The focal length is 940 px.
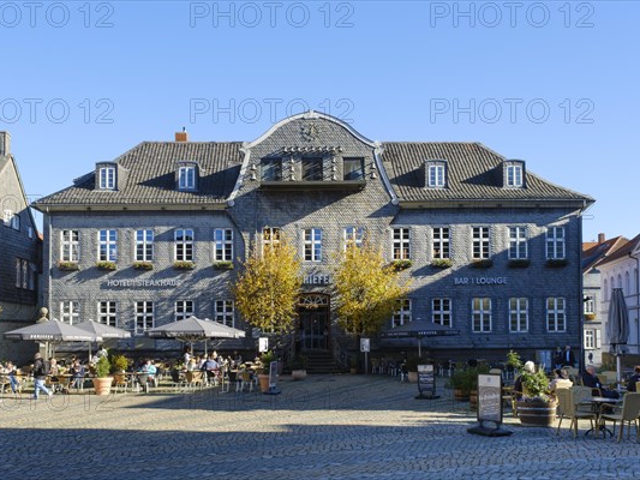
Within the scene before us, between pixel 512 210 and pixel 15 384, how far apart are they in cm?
2295

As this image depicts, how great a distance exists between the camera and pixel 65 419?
22.1 m

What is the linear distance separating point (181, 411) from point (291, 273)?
16.9 meters

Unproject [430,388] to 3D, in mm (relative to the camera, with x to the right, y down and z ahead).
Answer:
(3089, 4147, 26387)

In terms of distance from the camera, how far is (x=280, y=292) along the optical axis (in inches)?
1579

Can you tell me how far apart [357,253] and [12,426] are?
71.7 feet

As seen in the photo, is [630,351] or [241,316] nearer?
[241,316]

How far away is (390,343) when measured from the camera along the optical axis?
41514 mm

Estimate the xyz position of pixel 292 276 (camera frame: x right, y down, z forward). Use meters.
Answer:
(-1.18, 1.57, 40.30)

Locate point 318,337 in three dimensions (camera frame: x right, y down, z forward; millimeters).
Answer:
(-54, 4376, 42128)

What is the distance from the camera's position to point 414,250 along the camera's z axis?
4190cm

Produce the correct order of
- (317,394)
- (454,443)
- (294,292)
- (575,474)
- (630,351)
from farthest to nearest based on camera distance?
(630,351)
(294,292)
(317,394)
(454,443)
(575,474)

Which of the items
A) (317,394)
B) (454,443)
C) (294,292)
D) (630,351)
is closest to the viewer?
(454,443)

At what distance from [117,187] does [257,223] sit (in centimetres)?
652

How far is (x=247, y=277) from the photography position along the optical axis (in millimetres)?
40306

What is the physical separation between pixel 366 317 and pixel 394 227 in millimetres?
4641

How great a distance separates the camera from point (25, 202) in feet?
150

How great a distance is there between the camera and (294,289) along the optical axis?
133 ft

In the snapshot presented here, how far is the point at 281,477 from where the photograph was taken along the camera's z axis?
43.3 ft

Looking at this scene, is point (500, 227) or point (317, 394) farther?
point (500, 227)

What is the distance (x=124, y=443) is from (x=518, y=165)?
28944mm

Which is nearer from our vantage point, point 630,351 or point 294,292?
point 294,292

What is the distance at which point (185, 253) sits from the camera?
4174 cm
